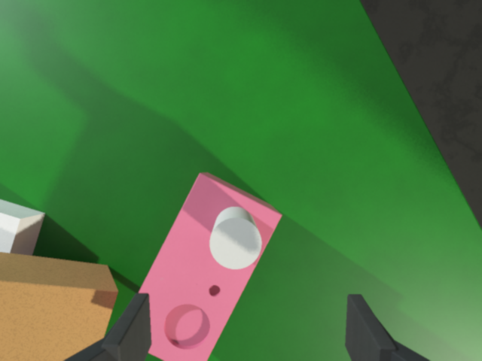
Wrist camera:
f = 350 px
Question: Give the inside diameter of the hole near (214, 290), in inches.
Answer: 0.3

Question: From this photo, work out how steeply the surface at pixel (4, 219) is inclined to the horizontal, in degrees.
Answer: 0

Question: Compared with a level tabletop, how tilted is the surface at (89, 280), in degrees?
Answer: 90

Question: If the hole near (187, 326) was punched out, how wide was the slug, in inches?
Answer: 1.1

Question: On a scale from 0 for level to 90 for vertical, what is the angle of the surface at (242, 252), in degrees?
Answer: 0

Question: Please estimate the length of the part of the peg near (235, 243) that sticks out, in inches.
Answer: 2.0

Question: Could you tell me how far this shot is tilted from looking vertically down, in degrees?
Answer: 2

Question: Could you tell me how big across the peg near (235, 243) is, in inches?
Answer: 1.0

